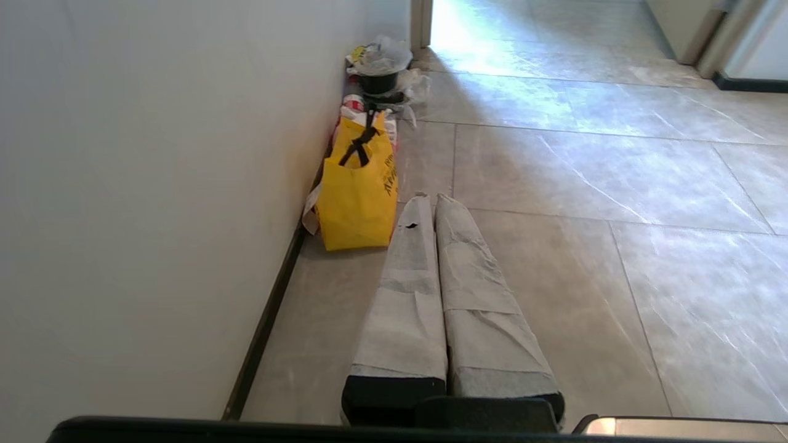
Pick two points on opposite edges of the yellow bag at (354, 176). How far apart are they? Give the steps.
Real size ≈ 30.5 cm
Edges: (350, 120), (361, 246)
Size in pixels = √((361 − 350)² + (246 − 120)²) = 126 px
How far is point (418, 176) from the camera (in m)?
1.189
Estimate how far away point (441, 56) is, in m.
1.753
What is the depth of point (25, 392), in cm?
34.5
